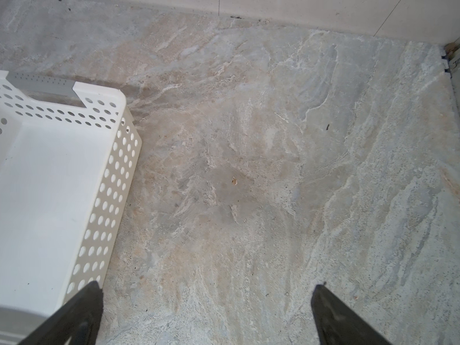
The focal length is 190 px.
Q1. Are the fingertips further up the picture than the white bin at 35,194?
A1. No.

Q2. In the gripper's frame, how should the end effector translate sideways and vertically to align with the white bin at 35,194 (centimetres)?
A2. The in-plane displacement from the gripper axis to the white bin at 35,194 amounts to 25.6 centimetres left and 5.3 centimetres down.

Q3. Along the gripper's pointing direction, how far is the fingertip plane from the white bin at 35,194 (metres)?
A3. For the fingertips to be even with the white bin at 35,194, the arm must advance 0.168 metres.

